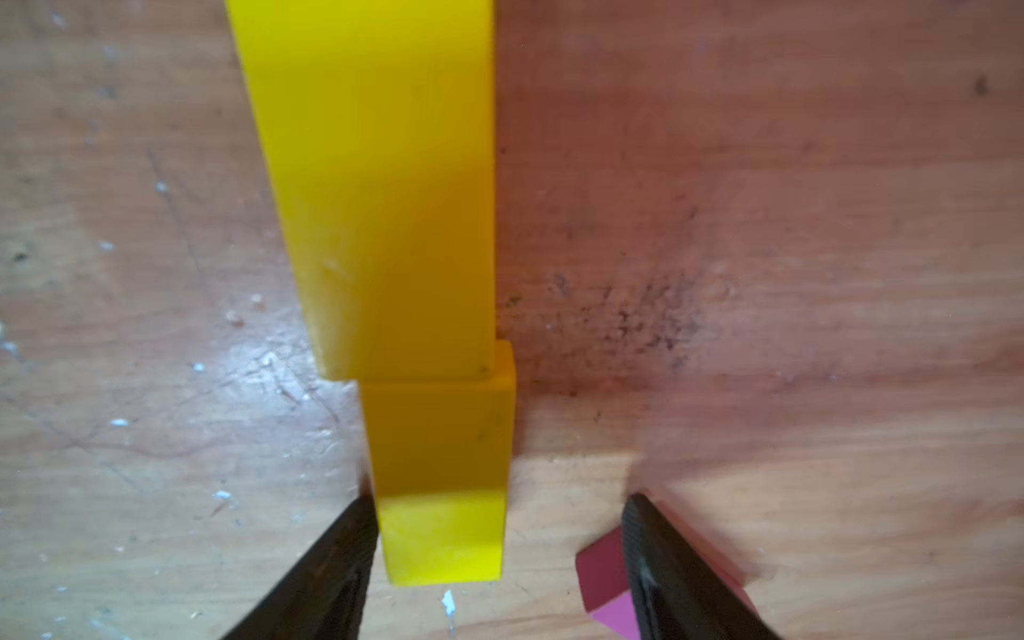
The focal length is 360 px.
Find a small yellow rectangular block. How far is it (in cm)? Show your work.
Location: (439, 436)
Edge pixels: (373, 477), (509, 458)
Size in the image = sqrt((509 - 373)^2 + (477 - 458)^2) = 137 px
Actual size ≈ 2.8 cm
Distance from the camera = focal length * actual size / size in the image = 360 * 2.8 / 137 = 7.4 cm
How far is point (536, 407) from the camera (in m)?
0.087
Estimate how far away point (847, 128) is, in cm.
6.6
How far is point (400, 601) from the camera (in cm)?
11.7
